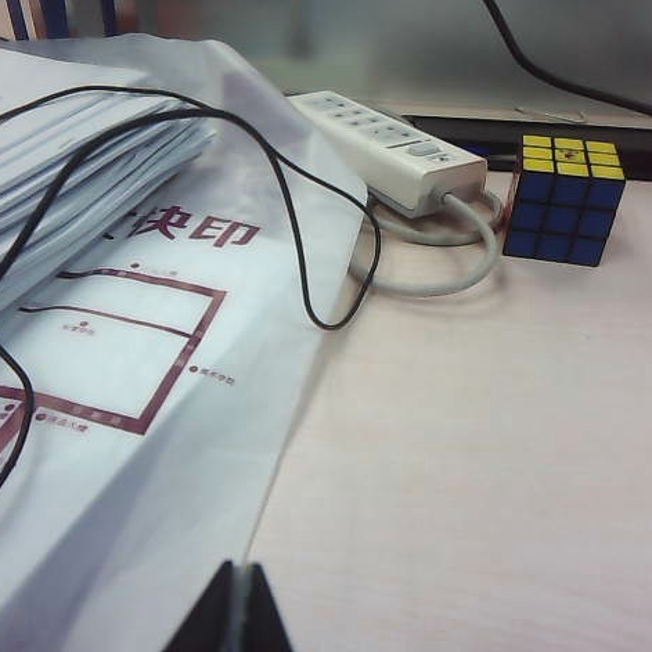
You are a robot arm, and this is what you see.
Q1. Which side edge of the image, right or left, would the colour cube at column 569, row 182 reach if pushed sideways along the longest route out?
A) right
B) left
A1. B

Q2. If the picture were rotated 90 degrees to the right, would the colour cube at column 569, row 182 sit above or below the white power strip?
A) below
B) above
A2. A

